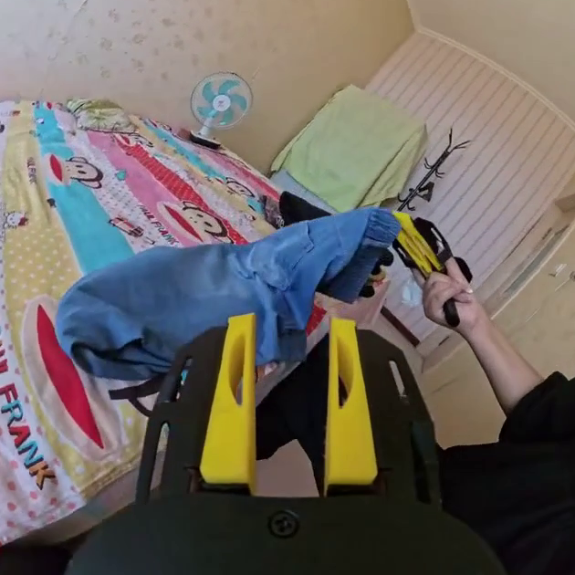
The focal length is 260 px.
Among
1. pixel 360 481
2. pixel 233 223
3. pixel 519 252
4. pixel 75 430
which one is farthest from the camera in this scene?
pixel 519 252

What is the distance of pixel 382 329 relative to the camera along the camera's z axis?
2.220 meters

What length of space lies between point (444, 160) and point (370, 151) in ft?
2.190

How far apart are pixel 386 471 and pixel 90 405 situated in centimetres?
25.1

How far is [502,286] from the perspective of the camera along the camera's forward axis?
1710 mm

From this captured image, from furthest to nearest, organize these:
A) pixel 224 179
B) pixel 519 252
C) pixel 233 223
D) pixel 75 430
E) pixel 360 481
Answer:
pixel 519 252
pixel 224 179
pixel 233 223
pixel 75 430
pixel 360 481

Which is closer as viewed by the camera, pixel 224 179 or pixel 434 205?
pixel 224 179

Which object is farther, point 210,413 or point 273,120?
point 273,120

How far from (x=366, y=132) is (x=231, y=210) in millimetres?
1739

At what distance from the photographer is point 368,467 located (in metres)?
0.056

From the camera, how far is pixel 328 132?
2.007 m

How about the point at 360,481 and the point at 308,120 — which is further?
the point at 308,120

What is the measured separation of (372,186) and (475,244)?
105.4 centimetres

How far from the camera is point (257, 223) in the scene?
0.797 metres

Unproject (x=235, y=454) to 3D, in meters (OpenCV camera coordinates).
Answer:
(-0.015, 0.045, 0.060)

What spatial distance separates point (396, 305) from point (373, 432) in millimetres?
2501

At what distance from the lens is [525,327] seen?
0.867 meters

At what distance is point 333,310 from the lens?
59.6cm

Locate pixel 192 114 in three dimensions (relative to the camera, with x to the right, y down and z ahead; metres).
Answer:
(-0.592, -1.100, 1.376)

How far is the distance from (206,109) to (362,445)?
1661 mm

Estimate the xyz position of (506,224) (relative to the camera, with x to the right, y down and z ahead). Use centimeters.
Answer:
(190.4, -62.2, 176.1)

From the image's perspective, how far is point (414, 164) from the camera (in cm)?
190.8

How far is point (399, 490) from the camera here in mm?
49
